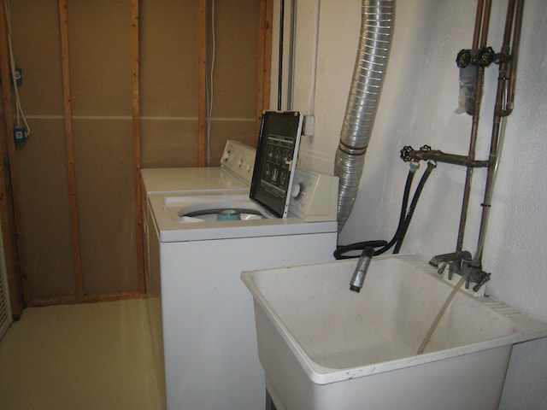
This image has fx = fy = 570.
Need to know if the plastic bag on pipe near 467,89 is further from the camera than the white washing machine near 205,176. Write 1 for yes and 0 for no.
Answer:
0
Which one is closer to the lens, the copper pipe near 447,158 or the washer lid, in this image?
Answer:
copper pipe
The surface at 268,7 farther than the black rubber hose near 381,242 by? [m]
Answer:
1.40
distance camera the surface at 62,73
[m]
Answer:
3.21
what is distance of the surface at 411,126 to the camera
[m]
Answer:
2.02
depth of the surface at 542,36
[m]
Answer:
1.54
